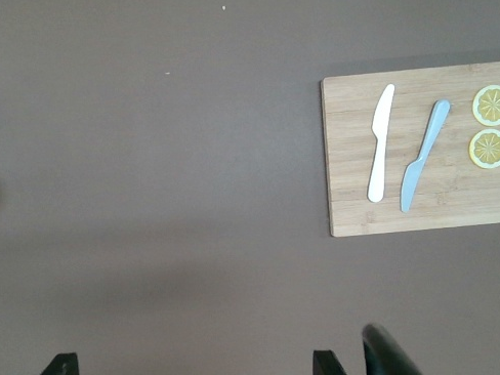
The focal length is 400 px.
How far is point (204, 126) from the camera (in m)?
0.602
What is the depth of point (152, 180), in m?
0.611
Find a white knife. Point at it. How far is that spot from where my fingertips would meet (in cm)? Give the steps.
Where the fingertips would meet: at (195, 357), depth ≈ 16.4 cm
White knife: at (381, 114), depth ≈ 58.0 cm
Ahead = object depth - fingertip depth = 58.0 - 16.4 = 41.6 cm
Right of the fingertips ≈ 24.6 cm
Down from the fingertips ≈ -20.4 cm
Straight-line distance = sqrt(ahead^2 + right^2 + down^2) = sqrt(41.6^2 + 24.6^2 + (-20.4)^2) = 52.5 cm
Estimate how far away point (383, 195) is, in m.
0.592
